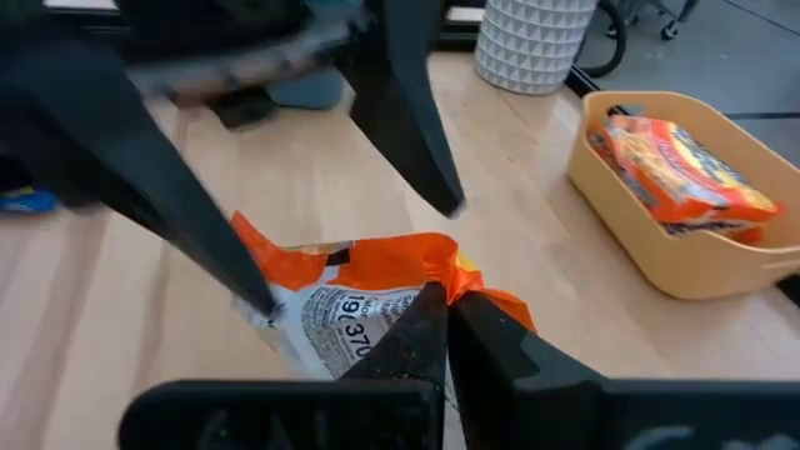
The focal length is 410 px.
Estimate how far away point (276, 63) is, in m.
0.140
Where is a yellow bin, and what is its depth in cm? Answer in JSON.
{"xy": [698, 266], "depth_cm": 28.7}
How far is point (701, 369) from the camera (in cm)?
28.1
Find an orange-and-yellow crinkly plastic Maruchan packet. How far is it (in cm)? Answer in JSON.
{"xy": [695, 194], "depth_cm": 30.3}
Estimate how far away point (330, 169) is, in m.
0.376
